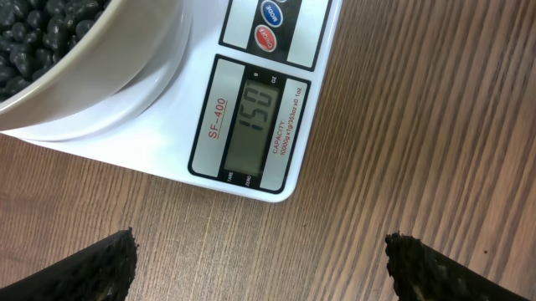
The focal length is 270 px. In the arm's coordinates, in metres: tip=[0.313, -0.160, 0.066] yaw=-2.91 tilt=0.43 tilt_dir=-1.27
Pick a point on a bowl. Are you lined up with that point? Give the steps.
Bowl: pixel (103, 63)
Spot straight below the gripper: (270, 207)
Offset right in the image ≈ -0.048 m
Offset up in the image ≈ 0.060 m
Image right, in the arm's axes = (cos(yaw), sin(yaw)) = (cos(-2.91), sin(-2.91)) = (-0.973, -0.230)
Image up, in the arm's axes = (-sin(yaw), cos(yaw)) = (0.230, -0.973)
Move = offset right × image right + offset up × image up = -0.048 × (-0.973, -0.230) + 0.060 × (0.230, -0.973) = (0.061, -0.047) m
Goal = tip + move = (0.313, -0.160) + (0.061, -0.047) = (0.374, -0.207) m
Distance to move = √(0.061² + (-0.047)²) = 0.077 m
Lined up (within 0.02 m)? 0.077 ≥ 0.02, so no
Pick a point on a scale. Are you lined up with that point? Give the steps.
Scale: pixel (231, 78)
Spot straight below the gripper: (270, 207)
Offset right in the image ≈ -0.022 m
Offset up in the image ≈ 0.072 m
Image right, in the arm's axes = (cos(yaw), sin(yaw)) = (cos(-2.91), sin(-2.91)) = (-0.973, -0.230)
Image up, in the arm's axes = (-sin(yaw), cos(yaw)) = (0.230, -0.973)
Move = offset right × image right + offset up × image up = -0.022 × (-0.973, -0.230) + 0.072 × (0.230, -0.973) = (0.038, -0.065) m
Goal = tip + move = (0.313, -0.160) + (0.038, -0.065) = (0.351, -0.225) m
Distance to move = √(0.038² + (-0.065)²) = 0.075 m
Lined up (within 0.02 m)? 0.075 ≥ 0.02, so no
